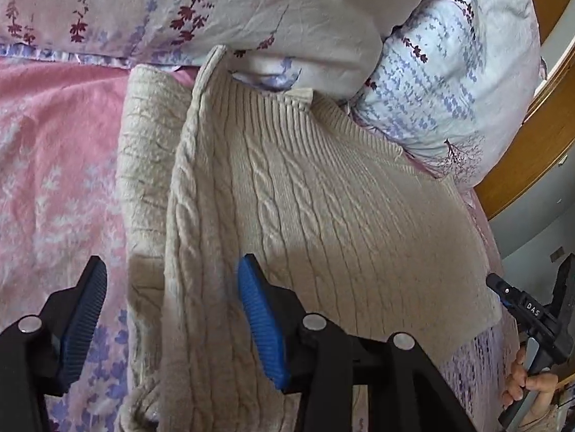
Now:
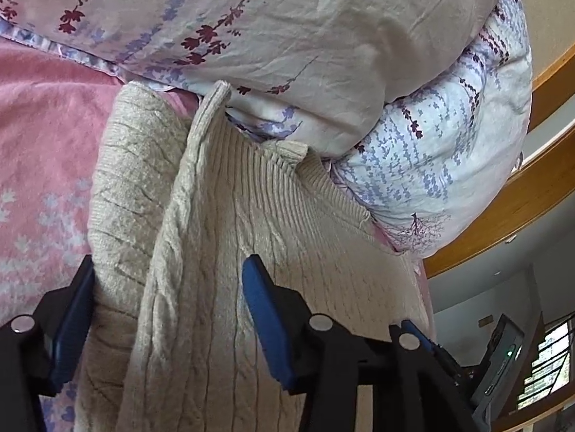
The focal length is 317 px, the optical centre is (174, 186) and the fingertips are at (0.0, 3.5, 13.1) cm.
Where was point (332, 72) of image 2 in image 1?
[308, 16]
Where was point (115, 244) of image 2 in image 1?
[139, 185]
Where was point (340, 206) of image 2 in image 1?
[370, 146]
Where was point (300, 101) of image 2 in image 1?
[289, 49]
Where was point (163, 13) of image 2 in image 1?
[146, 6]
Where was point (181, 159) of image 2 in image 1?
[186, 112]
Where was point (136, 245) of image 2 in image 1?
[155, 185]
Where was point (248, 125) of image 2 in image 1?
[255, 84]
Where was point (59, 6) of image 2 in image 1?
[66, 22]
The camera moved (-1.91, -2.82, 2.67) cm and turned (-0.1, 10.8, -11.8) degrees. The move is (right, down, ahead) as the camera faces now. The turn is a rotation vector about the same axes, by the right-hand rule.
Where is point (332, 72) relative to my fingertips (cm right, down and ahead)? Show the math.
Match in image 1: (308, 16)
Lens distortion: too large to triangulate
Depth ≈ 16.7 cm
Right of the camera ≈ 9.7 cm
Down from the camera ≈ -6.9 cm
From the fingertips = (right, down, depth) - fingertips = (9.7, -6.9, 16.7) - (0.0, 3.5, 13.1) = (9.7, -10.4, 3.6) cm
Would the fingertips close on that exact spot? no
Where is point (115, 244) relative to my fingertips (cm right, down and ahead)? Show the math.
Match in image 1: (139, 185)
Lens distortion: small
Corrected for the turn = (139, 185) rotated by (0.1, -10.8, 11.8) degrees = (78, 171)
Parallax in y = 171 - 244 = -73 px
Pixels from centre = 171 - 186 = -15 px
Depth = (focal length * move down - pixels from centre * move ahead) / parallax = (317 * (-2.82) - (-15) * 2.67) / (-73) = (-893.94 - (-40.05)) / (-73) = -853.89 / (-73) = 11.7 cm
Right of the camera = (x - centre x) * depth / focal length = (115 - 174) * 11.7 / 317 = -2.2 cm
Down from the camera = (y - centre y) * depth / focal length = (244 - 186) * 11.7 / 317 = 2.1 cm
From the fingertips = (right, down, depth) - fingertips = (-2.2, 2.1, 11.7) - (0.0, 3.5, 13.1) = (-2.2, -1.4, -1.4) cm
Would the fingertips close on that exact spot? maybe
